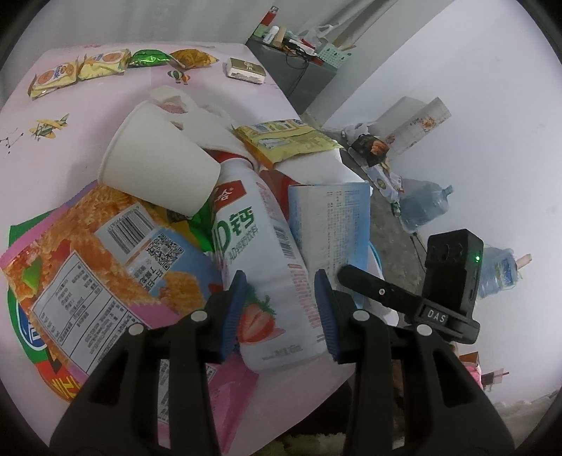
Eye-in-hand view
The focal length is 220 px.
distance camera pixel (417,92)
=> 123.5 cm.
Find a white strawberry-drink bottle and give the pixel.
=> (267,267)
